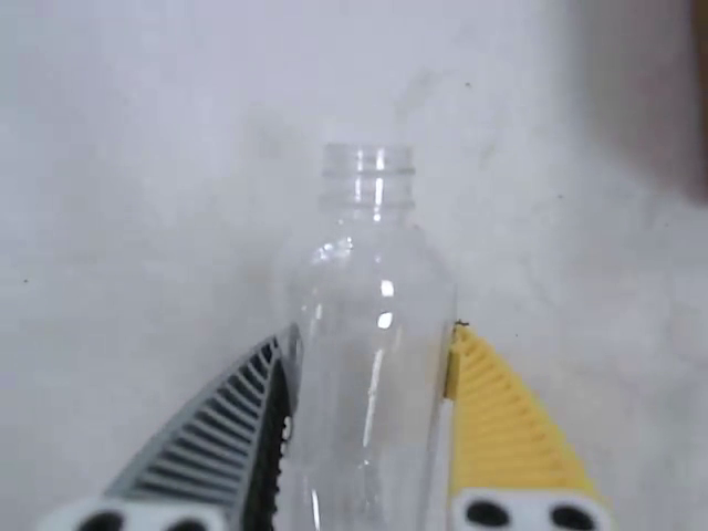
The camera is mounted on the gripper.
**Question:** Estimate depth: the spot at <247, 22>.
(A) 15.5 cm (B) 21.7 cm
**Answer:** A

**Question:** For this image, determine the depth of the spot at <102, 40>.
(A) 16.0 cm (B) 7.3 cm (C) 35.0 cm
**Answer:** A

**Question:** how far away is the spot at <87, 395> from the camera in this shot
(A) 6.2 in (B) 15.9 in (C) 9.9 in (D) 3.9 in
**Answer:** A

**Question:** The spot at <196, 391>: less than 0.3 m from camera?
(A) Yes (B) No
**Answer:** A

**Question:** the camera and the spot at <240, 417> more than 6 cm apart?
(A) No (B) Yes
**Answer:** B

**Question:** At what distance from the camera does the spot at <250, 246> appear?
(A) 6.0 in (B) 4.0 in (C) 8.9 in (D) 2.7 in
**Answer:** A

